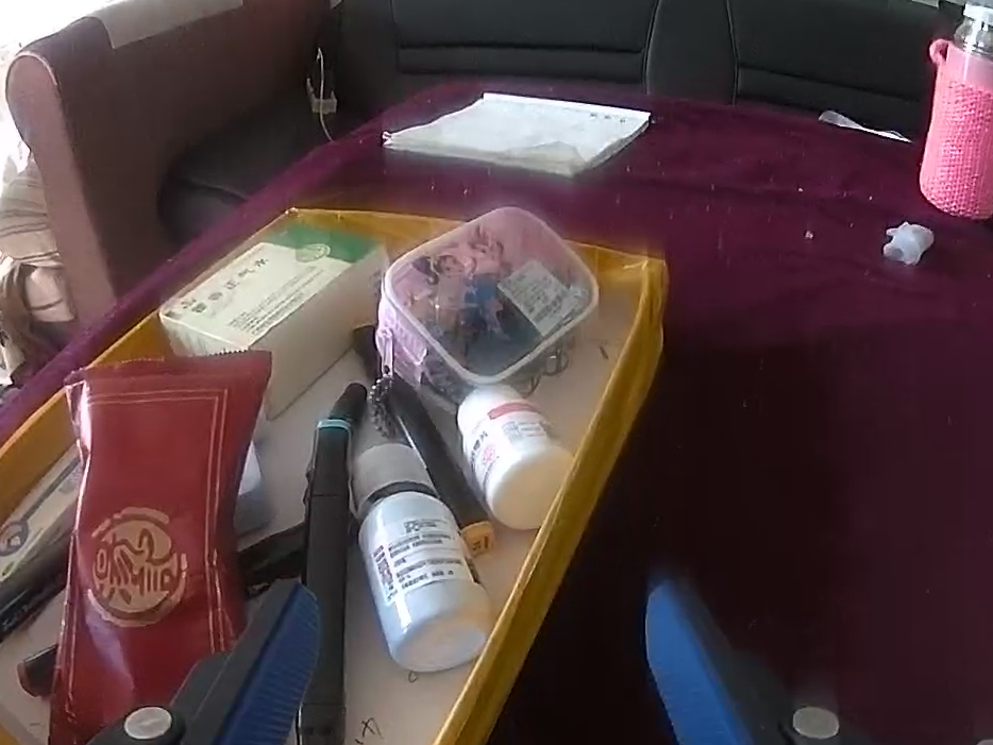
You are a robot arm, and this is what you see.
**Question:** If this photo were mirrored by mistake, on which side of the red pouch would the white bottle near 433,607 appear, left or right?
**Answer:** Left.

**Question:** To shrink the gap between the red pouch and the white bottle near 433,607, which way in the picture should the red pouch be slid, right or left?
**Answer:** Right.

